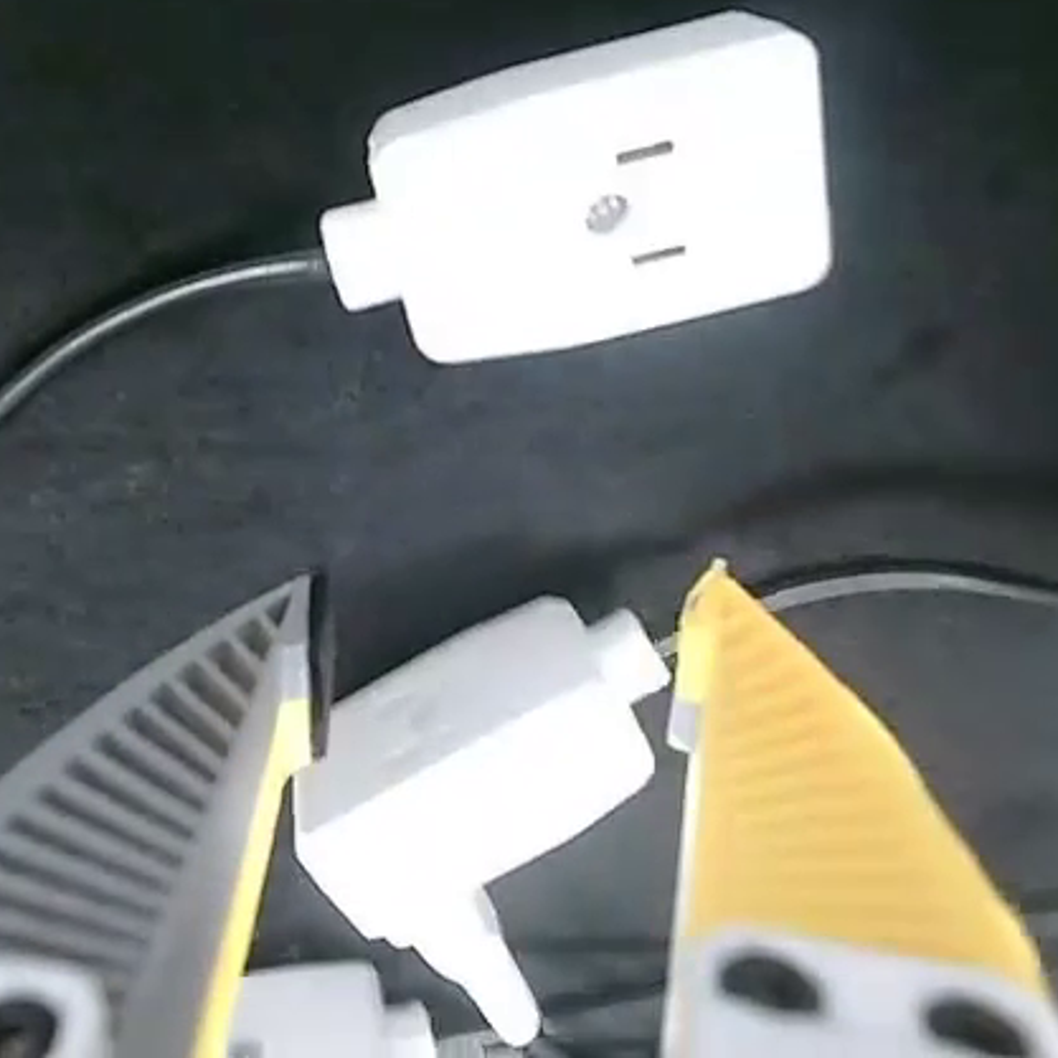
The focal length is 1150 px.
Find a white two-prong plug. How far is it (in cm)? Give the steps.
Location: (475, 759)
Endpoints: (396, 948), (553, 599)
Apparent size = √((553 − 396)² + (948 − 599)²) = 383 px
Physical size ≈ 5.9 cm
Depth = focal length × physical size ÷ apparent size = 1150 × 5.9 ÷ 383 = 17.7 cm
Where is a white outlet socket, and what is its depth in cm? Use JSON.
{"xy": [605, 196], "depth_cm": 12.8}
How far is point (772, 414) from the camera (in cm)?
16.5
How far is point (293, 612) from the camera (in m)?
0.119
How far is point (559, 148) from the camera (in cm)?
12.6
